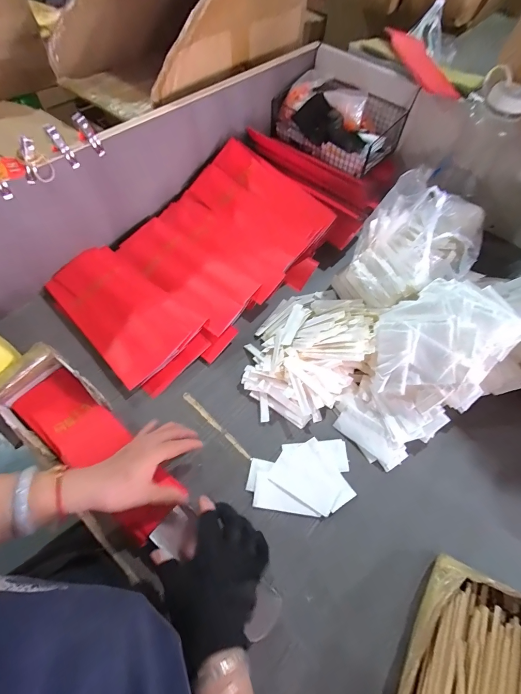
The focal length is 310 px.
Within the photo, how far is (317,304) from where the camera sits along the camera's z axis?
59.5 centimetres

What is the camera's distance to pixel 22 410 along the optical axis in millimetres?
447

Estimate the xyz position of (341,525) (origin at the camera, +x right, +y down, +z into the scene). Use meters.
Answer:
(0.110, 0.241, 0.420)

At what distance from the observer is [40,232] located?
522 mm

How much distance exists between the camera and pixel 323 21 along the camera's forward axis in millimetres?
1593

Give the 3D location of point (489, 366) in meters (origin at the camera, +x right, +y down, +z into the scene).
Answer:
(0.352, 0.031, 0.479)

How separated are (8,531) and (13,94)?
3.723 feet

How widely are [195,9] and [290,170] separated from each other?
29.8 centimetres

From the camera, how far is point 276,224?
24.02 inches

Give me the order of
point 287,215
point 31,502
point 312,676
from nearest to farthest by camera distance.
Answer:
1. point 31,502
2. point 312,676
3. point 287,215

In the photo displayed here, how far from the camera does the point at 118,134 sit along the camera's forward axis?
517 millimetres

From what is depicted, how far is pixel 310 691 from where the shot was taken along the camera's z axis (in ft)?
1.133

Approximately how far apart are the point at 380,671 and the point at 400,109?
3.171 feet

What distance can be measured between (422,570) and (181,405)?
395 millimetres

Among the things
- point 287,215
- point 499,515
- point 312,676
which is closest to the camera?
point 312,676

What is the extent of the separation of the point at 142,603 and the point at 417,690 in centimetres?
30.2

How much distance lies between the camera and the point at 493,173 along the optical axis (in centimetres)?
64.0

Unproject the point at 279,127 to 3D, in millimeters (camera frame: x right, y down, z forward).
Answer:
(47, -528, 748)

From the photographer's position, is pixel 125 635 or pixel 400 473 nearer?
pixel 125 635

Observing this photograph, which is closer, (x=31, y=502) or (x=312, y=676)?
(x=31, y=502)

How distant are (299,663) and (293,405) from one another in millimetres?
302

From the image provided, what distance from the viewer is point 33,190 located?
0.475 meters

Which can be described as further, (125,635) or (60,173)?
(60,173)
